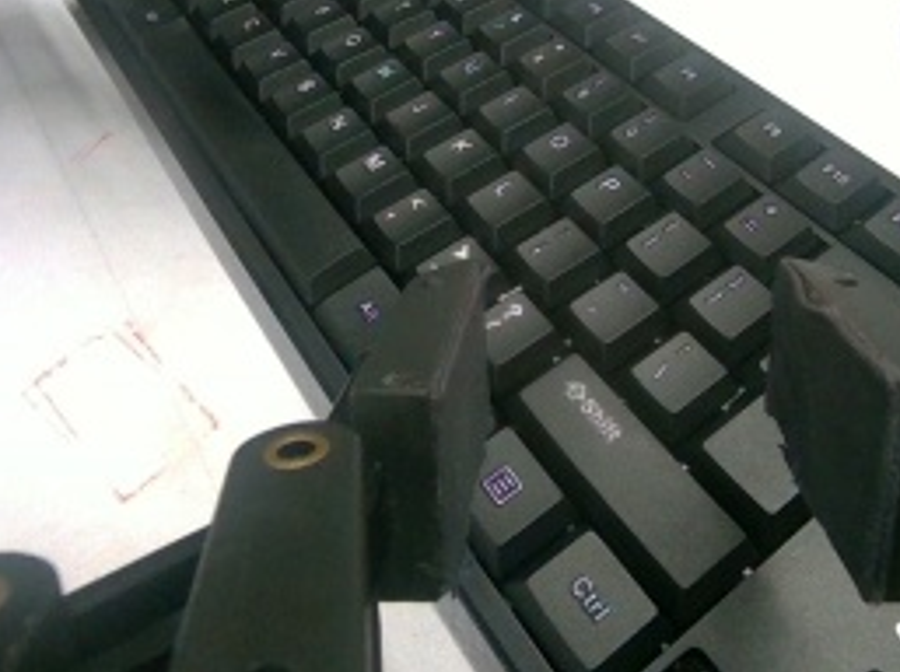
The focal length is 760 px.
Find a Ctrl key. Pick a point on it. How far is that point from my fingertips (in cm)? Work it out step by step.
Where the fingertips would meet: at (622, 323), depth ≈ 11.2 cm
Ctrl key: at (586, 610), depth ≈ 11.8 cm
Forward = object depth - fingertip depth = 11.8 - 11.2 = 0.6 cm
Right of the fingertips ≈ -0.5 cm
Down from the fingertips ≈ 4.5 cm
Total distance = √(forward² + right² + down²) = √(0.6² + (-0.5)² + 4.5²) = 4.6 cm
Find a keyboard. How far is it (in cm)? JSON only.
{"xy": [425, 106], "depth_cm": 19.1}
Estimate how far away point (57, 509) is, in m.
0.153
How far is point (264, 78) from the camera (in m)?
0.205
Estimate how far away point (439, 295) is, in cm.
9.2
